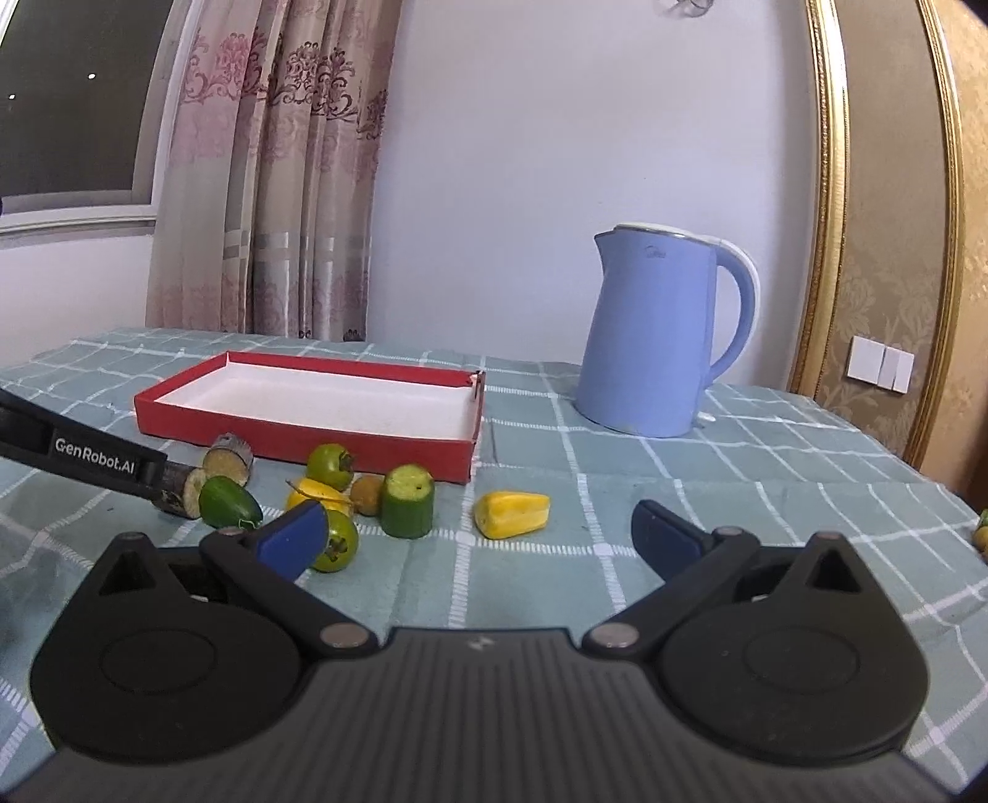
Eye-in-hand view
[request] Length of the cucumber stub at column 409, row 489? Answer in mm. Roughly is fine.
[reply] ~47 mm.
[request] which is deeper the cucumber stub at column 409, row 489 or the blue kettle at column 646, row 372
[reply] The blue kettle.
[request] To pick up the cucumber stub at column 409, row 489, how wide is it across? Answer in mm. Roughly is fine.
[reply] ~33 mm.
